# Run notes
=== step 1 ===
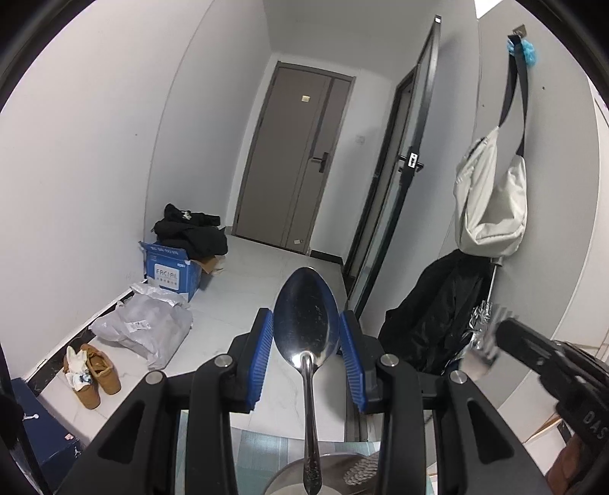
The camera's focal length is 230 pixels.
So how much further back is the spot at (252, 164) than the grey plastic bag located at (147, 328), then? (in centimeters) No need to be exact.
153 centimetres behind.
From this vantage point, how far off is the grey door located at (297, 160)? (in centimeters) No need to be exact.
Close to 224 centimetres.
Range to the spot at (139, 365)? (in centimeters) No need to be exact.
That's 69 centimetres.
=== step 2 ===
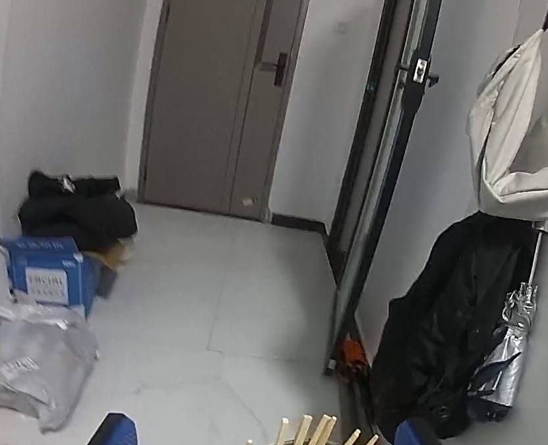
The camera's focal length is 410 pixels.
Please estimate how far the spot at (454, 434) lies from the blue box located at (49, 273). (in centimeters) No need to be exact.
roughly 126 centimetres
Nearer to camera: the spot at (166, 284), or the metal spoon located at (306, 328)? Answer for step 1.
Pretty sure it's the metal spoon located at (306, 328).
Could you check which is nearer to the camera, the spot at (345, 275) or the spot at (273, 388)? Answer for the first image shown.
The spot at (273, 388), I think.
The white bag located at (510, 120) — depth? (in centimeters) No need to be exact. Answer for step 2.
Close to 51 centimetres.
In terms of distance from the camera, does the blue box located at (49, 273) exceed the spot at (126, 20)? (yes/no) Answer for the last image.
No.
